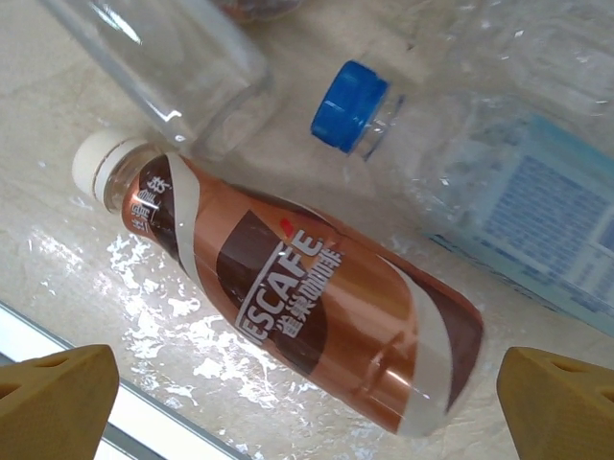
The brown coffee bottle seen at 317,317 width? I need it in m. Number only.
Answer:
0.050
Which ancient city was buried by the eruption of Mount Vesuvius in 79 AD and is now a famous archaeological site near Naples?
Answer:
The city was Pompeii.
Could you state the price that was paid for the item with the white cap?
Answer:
The price cannot be determined from the photo.
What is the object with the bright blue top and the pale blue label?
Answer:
It is a clear bottle with a blue cap.
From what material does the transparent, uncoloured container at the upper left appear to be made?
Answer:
It appears to be made of clear plastic.
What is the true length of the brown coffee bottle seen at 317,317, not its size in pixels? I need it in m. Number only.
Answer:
0.161
